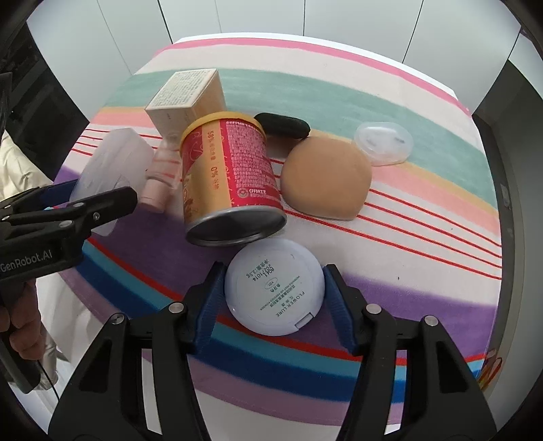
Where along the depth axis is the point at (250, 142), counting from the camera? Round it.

It's 11 cm away.

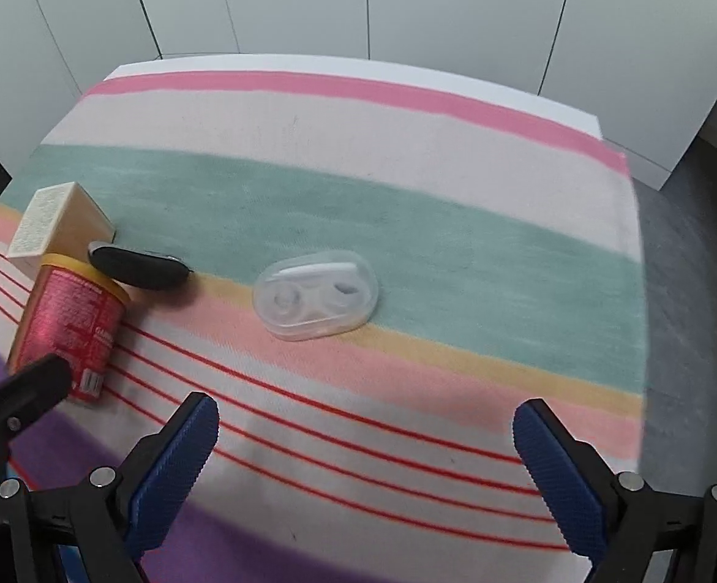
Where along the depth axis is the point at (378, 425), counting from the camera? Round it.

It's 15 cm away.

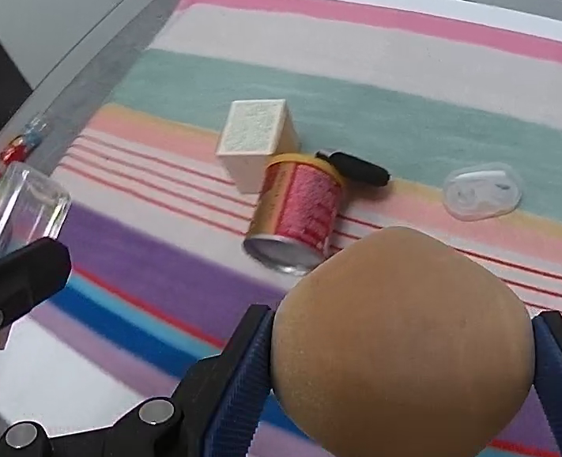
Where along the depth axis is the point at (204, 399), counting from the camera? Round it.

It's 9 cm away.

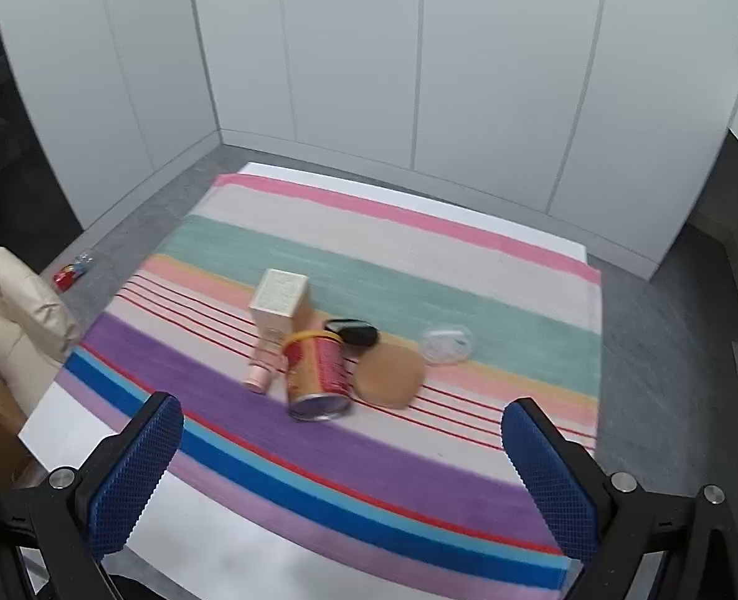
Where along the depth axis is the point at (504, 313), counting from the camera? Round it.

It's 41 cm away.

